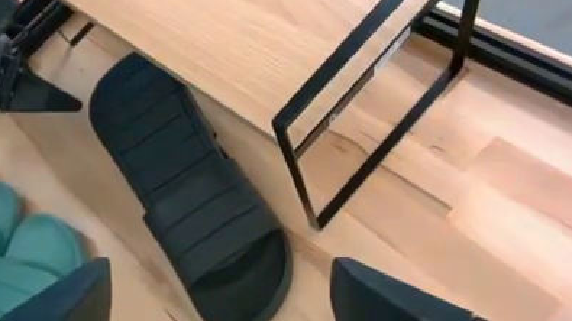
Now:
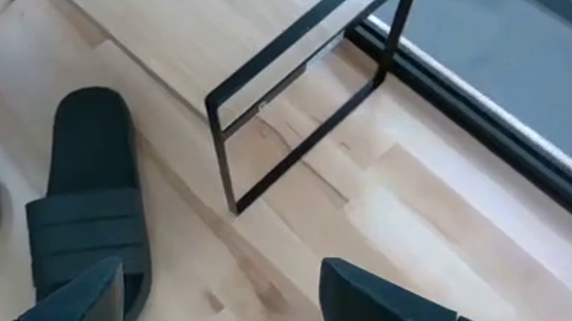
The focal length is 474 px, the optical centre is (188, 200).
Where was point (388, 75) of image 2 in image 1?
[467, 61]
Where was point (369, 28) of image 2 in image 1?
[439, 16]
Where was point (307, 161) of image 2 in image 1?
[394, 169]
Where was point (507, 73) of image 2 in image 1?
out of view
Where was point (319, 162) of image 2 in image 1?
[408, 169]
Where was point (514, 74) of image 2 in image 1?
out of view
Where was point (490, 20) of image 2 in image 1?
out of view
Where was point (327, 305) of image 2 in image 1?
on the gripper
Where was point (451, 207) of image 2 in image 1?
out of view
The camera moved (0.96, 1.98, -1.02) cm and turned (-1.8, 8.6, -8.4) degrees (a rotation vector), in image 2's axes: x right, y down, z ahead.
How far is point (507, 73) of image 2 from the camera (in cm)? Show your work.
In image 1: out of view, so can't triangulate
Estimated depth ≈ 134.9 cm
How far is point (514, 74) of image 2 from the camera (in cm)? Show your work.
In image 1: out of view, so can't triangulate
Estimated depth ≈ 134.4 cm
